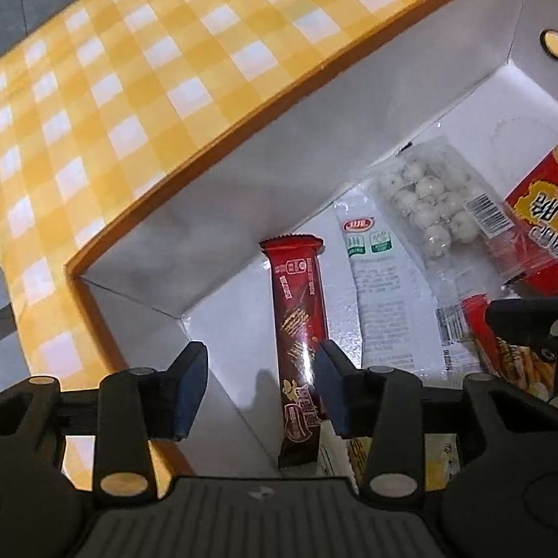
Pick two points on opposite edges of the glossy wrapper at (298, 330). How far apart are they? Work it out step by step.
Real size ~ 12.5 cm
Edges: (291, 235), (309, 463)
Apparent size = sqrt((309 - 291)**2 + (463 - 235)**2) = 229 px
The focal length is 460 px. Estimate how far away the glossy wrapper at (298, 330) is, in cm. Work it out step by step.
Depth = focal length * real size / apparent size = 460 * 12.5 / 229 = 25.1 cm
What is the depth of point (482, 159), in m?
0.26
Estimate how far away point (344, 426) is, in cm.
10.5
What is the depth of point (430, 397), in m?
0.09
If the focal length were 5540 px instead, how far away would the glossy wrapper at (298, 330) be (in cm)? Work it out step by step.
Depth = focal length * real size / apparent size = 5540 * 12.5 / 229 = 302.4 cm
